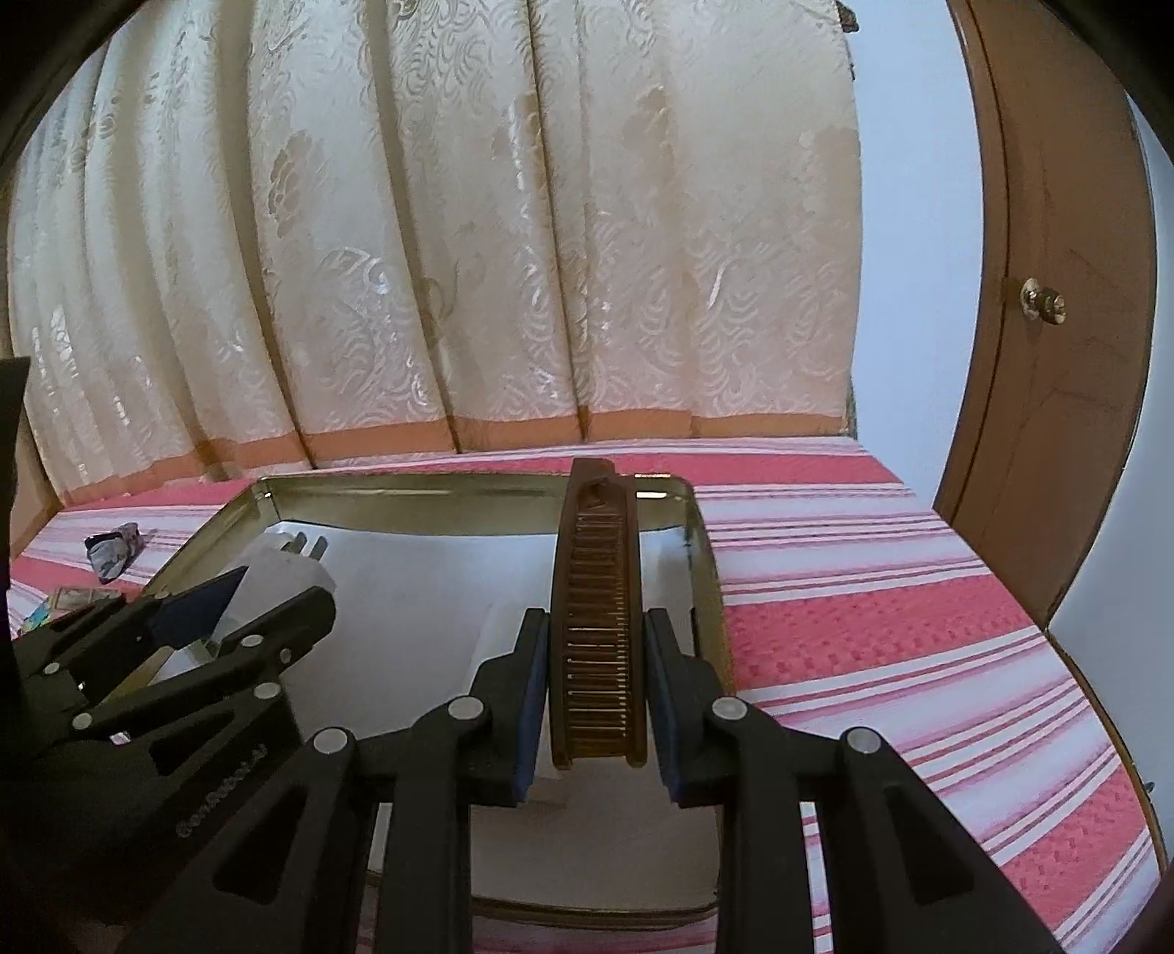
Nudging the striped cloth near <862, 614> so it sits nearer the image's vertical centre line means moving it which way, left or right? Left
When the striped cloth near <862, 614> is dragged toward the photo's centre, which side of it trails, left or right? Right
